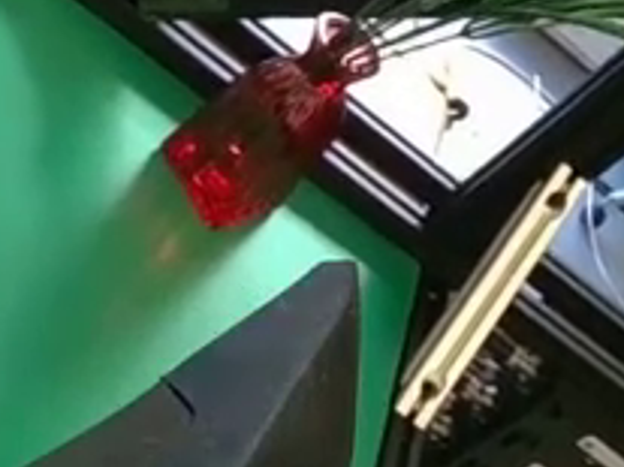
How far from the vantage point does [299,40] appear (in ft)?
1.91

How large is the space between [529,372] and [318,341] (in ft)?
1.81

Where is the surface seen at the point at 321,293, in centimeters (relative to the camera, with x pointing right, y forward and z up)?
(0.1, 9.7, -0.6)

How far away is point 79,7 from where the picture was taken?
51.1 centimetres

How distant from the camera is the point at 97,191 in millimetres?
454

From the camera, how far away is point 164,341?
1.412 feet

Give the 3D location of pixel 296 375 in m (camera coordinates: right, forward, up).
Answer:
(-0.001, 0.079, -0.011)

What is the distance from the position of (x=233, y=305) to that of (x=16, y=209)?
0.352 ft

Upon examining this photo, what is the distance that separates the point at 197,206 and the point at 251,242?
0.110 feet

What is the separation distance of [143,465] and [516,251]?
46.5cm

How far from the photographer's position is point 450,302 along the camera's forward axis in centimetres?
56.1

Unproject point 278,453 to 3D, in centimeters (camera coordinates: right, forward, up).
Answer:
(-0.2, 7.6, -1.6)

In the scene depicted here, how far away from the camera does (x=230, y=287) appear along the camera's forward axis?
47.1cm

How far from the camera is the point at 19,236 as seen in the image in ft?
1.36

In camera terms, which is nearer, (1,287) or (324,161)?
(1,287)

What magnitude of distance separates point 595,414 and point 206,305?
289mm

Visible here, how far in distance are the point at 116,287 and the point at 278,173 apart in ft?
0.35

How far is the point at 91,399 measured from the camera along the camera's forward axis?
393 millimetres

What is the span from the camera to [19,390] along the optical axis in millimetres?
377

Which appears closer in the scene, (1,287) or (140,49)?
(1,287)
